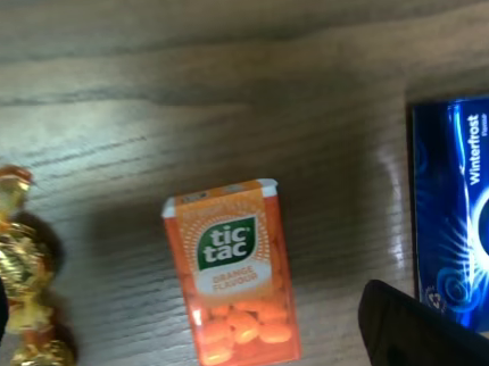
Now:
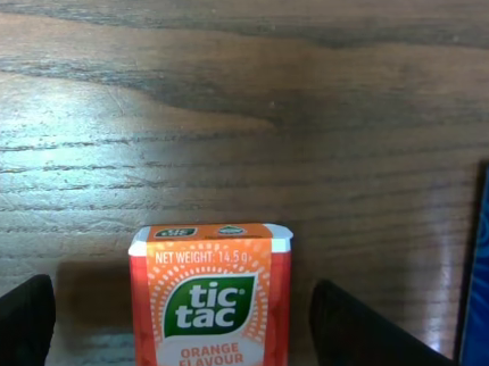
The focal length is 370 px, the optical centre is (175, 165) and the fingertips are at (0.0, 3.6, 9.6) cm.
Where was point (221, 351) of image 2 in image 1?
[241, 274]
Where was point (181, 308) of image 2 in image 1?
[207, 249]
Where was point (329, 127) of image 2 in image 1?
[291, 101]
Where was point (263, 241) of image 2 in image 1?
[256, 191]
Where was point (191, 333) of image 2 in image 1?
[217, 264]
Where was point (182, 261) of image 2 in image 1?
[202, 216]
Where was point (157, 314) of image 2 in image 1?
[191, 255]
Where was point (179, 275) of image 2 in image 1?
[201, 226]
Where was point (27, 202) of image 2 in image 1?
[80, 197]
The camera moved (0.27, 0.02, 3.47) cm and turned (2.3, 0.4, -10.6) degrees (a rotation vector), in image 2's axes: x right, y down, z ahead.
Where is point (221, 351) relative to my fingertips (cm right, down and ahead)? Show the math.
Same point in image 1: (241, 274)
Lens distortion: small
Corrected for the turn = (241, 274) rotated by (-2.3, -0.4, 10.6) degrees = (216, 300)
Parallax in y = 300 - 351 = -51 px
Pixels from centre = 300 - 165 = 135 px
Depth = (focal length * move down - pixels from centre * move ahead) / parallax = (370 * 0.02 - 135 * 3.47) / (-51) = (7.4 - 468.45) / (-51) = -461.05 / (-51) = 9.0 cm
Right of the camera = (x - centre x) * depth / focal length = (221 - 175) * 9.0 / 370 = 1.1 cm
Down from the camera = (y - centre y) * depth / focal length = (351 - 165) * 9.0 / 370 = 4.5 cm
From the fingertips = (right, down, depth) - fingertips = (1.1, 4.5, 9.0) - (0.0, 3.6, 9.6) = (1.1, 0.9, -0.6) cm
Would the fingertips close on that exact spot? yes
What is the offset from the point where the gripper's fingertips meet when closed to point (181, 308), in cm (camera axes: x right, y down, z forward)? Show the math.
Same point in image 1: (207, 249)
Lens distortion: small
Corrected for the turn = (207, 249) rotated by (-2.3, -0.4, 10.6) degrees = (187, 269)
Parallax in y = 269 - 308 = -39 px
Pixels from centre = 269 - 165 = 104 px
Depth = (focal length * move down - pixels from centre * move ahead) / parallax = (370 * 0.02 - 104 * 3.47) / (-39) = (7.4 - 360.88) / (-39) = -353.48 / (-39) = 9.1 cm
Right of the camera = (x - centre x) * depth / focal length = (181 - 175) * 9.1 / 370 = 0.1 cm
Down from the camera = (y - centre y) * depth / focal length = (308 - 165) * 9.1 / 370 = 3.5 cm
From the fingertips = (right, down, depth) - fingertips = (0.1, 3.5, 9.1) - (0.0, 3.6, 9.6) = (0.1, -0.1, -0.5) cm
Would the fingertips close on that exact spot? yes
